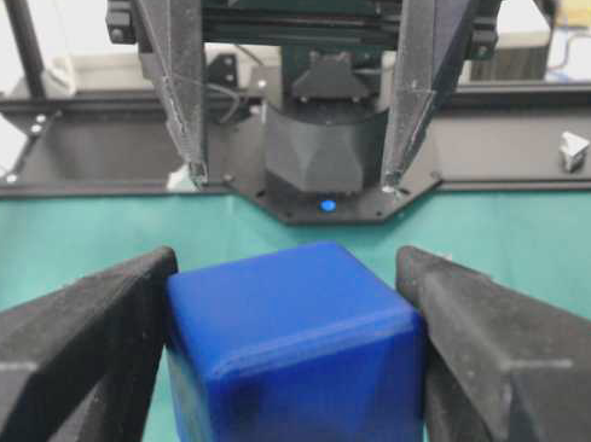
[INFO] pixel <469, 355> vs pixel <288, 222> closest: pixel <469, 355>
